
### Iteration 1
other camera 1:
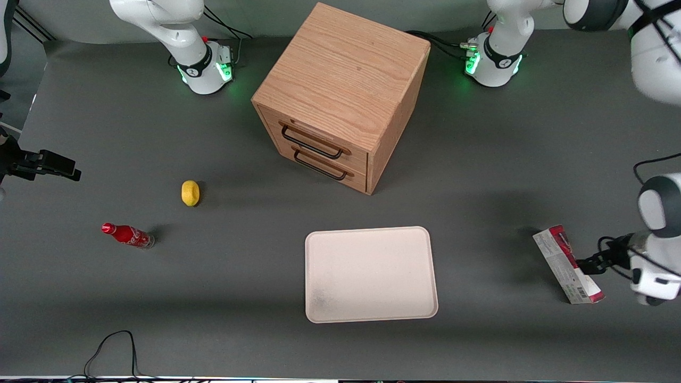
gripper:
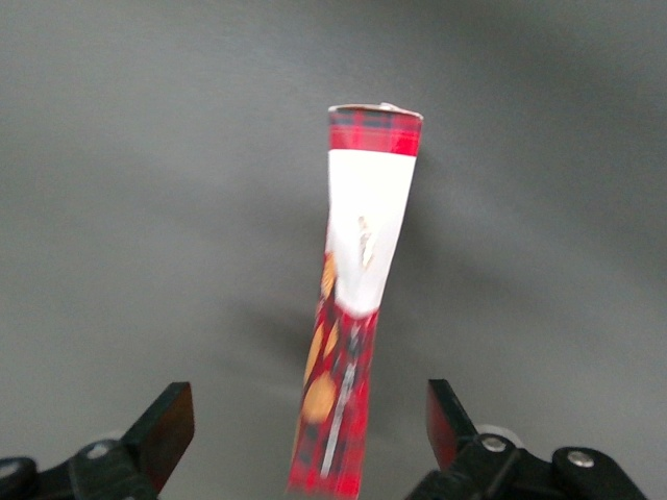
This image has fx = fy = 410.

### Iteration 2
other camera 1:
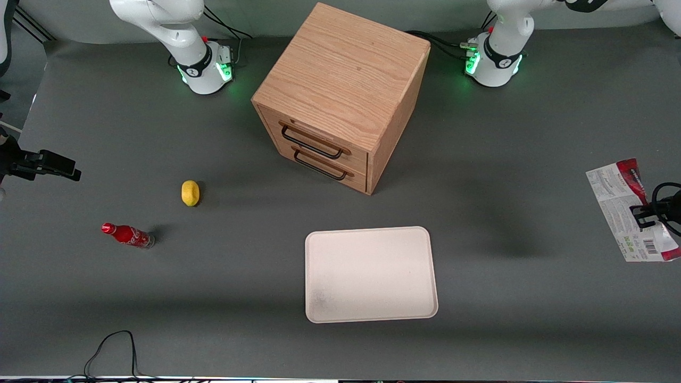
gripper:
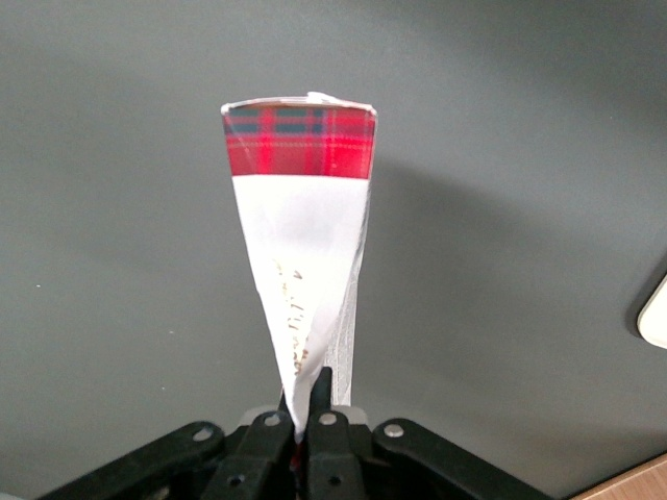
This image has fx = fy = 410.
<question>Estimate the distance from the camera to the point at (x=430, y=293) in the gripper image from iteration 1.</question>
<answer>299 mm</answer>
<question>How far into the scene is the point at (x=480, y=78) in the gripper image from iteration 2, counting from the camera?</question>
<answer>420 mm</answer>
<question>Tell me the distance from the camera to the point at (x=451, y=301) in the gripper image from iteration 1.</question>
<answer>299 mm</answer>
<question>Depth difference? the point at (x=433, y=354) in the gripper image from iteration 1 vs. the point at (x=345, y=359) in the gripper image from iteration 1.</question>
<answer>112 mm</answer>
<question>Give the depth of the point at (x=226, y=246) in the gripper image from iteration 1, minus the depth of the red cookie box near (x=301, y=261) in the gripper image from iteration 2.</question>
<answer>179 mm</answer>
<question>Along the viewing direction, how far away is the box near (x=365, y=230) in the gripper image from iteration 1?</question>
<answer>181 mm</answer>
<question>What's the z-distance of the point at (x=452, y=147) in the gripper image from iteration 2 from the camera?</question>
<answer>450 mm</answer>
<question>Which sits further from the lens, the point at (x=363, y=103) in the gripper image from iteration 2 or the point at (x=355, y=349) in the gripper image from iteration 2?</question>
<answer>The point at (x=355, y=349) in the gripper image from iteration 2</answer>
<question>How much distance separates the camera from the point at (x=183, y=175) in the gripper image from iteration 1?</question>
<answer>295 mm</answer>
